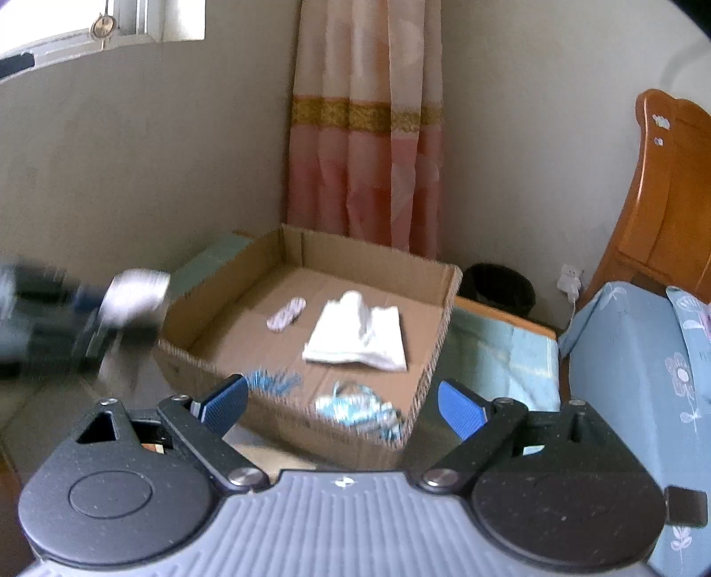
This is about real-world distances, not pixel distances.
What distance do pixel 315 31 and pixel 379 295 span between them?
0.591 m

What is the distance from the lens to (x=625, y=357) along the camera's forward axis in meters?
0.555

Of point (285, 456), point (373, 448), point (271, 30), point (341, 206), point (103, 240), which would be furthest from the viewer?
point (341, 206)

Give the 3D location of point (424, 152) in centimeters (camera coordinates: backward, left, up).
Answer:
(-72.9, -19.4, 36.9)

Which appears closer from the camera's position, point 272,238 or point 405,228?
point 272,238

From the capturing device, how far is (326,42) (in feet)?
1.758

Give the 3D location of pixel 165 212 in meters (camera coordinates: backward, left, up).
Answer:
(-0.452, 0.280, 0.144)

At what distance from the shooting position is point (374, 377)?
0.322 m

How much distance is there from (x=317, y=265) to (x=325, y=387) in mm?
201

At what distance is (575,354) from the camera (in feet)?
2.733

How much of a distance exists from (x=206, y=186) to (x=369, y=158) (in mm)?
344

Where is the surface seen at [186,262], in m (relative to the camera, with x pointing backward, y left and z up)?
(-0.530, 0.275, 0.074)

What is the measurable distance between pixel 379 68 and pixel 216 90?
1.079ft

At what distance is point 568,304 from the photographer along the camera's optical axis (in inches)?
41.21

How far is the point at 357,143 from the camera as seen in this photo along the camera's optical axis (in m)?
0.645

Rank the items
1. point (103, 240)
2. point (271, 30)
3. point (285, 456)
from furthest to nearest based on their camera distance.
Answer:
point (271, 30) → point (103, 240) → point (285, 456)

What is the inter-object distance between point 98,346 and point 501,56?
1102 mm

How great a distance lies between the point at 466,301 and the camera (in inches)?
17.69

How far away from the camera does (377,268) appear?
42.7 centimetres

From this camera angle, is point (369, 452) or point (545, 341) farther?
point (545, 341)

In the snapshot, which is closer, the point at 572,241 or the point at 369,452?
the point at 369,452

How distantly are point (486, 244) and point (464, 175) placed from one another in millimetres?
257

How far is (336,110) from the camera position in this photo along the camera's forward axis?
2.019ft
